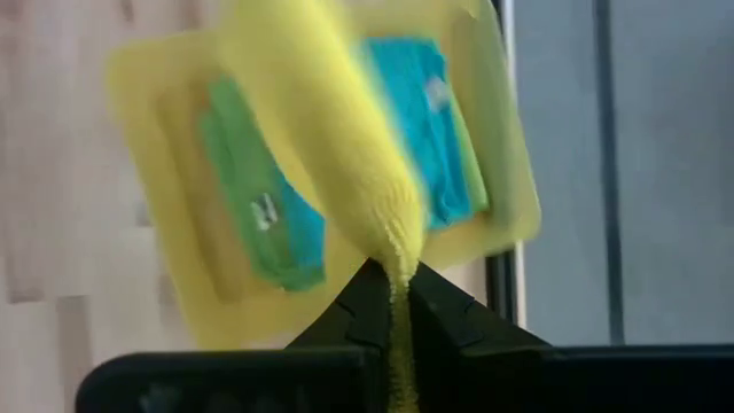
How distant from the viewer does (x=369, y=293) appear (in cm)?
7.7

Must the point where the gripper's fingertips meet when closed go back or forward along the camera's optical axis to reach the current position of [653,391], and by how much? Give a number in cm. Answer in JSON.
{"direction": "back", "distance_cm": 7.4}

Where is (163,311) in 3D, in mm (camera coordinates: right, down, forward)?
(-149, 78, 274)

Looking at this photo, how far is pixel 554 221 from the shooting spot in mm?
1455

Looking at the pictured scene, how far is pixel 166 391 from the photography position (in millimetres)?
34

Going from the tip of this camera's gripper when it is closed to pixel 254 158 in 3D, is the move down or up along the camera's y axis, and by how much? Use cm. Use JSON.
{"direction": "up", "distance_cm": 5.3}

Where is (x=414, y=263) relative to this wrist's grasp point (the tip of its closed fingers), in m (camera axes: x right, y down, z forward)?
(0.002, -0.004, -0.014)

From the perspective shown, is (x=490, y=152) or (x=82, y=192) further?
(x=490, y=152)

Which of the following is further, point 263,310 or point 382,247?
point 263,310

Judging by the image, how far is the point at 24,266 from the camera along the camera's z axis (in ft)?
0.819

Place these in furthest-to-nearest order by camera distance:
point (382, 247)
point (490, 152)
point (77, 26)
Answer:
1. point (490, 152)
2. point (77, 26)
3. point (382, 247)

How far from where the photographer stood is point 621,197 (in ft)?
5.094

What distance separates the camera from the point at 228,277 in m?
0.286

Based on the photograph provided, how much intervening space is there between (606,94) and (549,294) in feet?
2.786

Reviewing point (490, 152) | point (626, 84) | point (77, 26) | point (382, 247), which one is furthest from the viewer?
point (626, 84)

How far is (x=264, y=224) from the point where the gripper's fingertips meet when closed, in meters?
0.188

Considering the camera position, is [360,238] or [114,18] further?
[114,18]

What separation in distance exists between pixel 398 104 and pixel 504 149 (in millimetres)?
101

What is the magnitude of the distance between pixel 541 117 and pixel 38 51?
1.505 m

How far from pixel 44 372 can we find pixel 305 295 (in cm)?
18.3

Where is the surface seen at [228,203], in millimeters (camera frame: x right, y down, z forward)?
(-103, -1, 281)

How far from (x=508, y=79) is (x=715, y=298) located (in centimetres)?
210.0

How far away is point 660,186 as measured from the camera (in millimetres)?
1611

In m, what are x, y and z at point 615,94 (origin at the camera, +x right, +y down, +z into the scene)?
(1.038, -0.459, 1.535)

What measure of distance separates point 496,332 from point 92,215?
0.291 m

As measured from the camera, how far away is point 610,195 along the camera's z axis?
1537 millimetres

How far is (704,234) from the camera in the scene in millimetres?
1684
